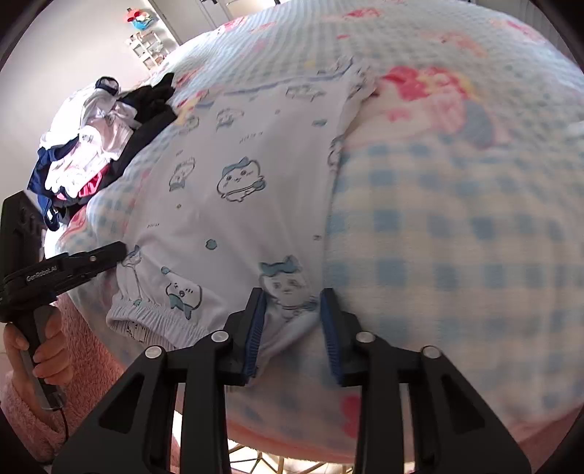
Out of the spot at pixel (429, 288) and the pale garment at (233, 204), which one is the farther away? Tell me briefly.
the pale garment at (233, 204)

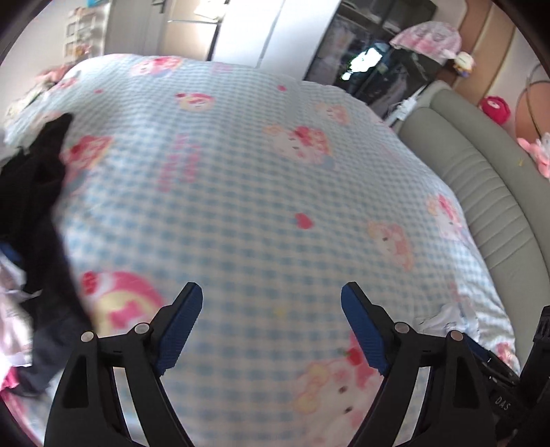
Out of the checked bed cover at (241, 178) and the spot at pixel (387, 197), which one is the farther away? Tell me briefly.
the spot at pixel (387, 197)

